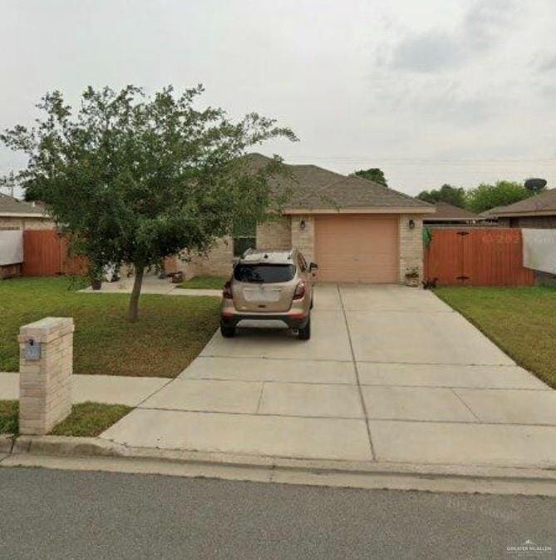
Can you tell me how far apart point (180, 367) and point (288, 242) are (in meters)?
10.8

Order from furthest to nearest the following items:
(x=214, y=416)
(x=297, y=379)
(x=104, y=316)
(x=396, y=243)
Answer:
1. (x=396, y=243)
2. (x=104, y=316)
3. (x=297, y=379)
4. (x=214, y=416)

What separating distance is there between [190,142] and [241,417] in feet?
16.8

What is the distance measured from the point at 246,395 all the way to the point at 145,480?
2.20 metres

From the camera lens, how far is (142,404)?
19.1ft

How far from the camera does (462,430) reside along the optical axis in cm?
521

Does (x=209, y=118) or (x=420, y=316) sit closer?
(x=209, y=118)

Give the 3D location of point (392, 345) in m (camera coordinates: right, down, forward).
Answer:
(2.00, 1.14, 8.93)

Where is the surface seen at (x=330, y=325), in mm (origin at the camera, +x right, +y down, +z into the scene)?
(1074, 938, 10523)

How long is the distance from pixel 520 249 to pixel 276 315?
11.4m

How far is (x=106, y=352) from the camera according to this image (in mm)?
7953

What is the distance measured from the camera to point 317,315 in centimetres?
1156

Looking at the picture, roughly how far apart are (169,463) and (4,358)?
4386 mm

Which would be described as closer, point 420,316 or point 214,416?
point 214,416

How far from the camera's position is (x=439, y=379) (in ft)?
23.0

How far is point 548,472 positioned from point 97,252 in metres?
7.25

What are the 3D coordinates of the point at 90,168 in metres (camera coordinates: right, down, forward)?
(-2.89, -1.72, 7.90)

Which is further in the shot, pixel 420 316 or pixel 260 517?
pixel 420 316

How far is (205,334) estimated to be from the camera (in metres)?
9.59

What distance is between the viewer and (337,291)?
15258 mm

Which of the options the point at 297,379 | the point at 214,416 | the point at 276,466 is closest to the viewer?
the point at 276,466

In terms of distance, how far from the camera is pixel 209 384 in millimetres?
6688

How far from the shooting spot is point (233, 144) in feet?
30.1
